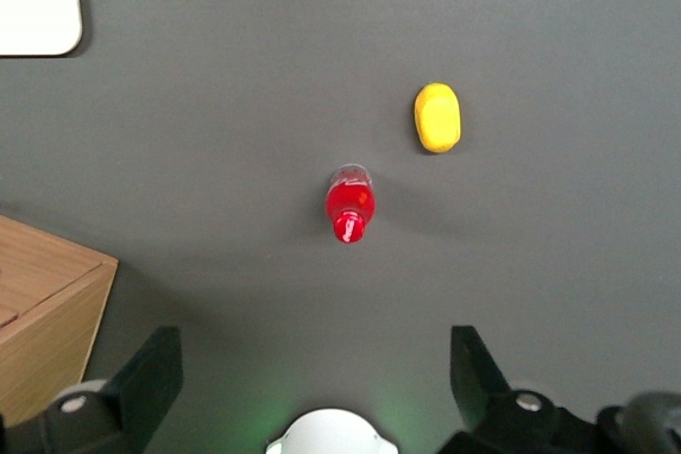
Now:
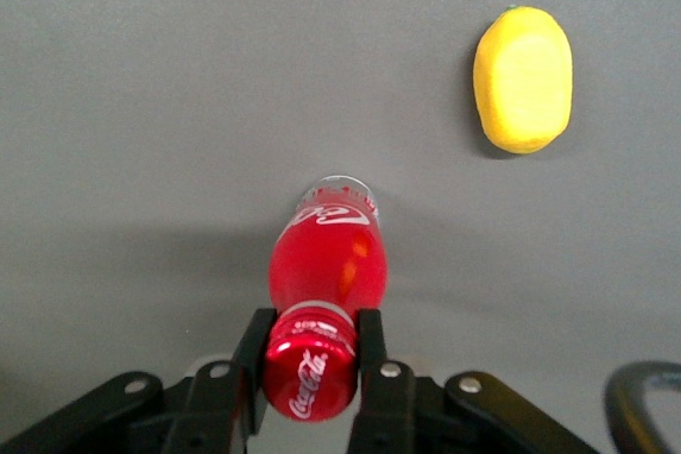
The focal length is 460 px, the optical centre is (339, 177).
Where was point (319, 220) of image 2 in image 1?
[346, 183]
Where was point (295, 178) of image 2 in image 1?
[326, 170]
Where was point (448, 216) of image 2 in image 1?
[406, 185]
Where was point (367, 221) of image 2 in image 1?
[366, 184]
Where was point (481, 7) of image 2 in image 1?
[417, 80]
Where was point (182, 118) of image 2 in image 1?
[265, 141]
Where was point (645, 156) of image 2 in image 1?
[503, 150]
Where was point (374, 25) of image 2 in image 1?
[364, 90]
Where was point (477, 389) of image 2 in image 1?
on the gripper
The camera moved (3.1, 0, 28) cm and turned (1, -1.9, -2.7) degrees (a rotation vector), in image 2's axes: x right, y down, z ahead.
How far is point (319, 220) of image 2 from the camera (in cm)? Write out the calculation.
Same point in image 1: (346, 183)
Lens distortion: small
Corrected for the turn = (346, 183) rotated by (-1, 1.9, 2.7) degrees = (361, 192)
Shift in x = 361 - 319 = 42 px
Pixels from centre = 361 - 339 = 22 px
Depth = (focal length * move right - pixels from centre * move ahead) / shift = (460 * 3.1 - 22 * 28) / 42 = (1426 - 616) / 42 = 810 / 42 = 19.3 cm
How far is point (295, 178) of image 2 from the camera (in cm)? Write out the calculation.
Same point in image 1: (326, 170)
Lens distortion: small
Corrected for the turn = (326, 170) rotated by (-1, 1.9, 2.7) degrees = (341, 178)
Shift in x = 341 - 295 = 46 px
Pixels from centre = 341 - 339 = 2 px
Depth = (focal length * move right - pixels from centre * move ahead) / shift = (460 * 3.1 - 2 * 28) / 46 = (1426 - 56) / 46 = 1370 / 46 = 29.8 cm
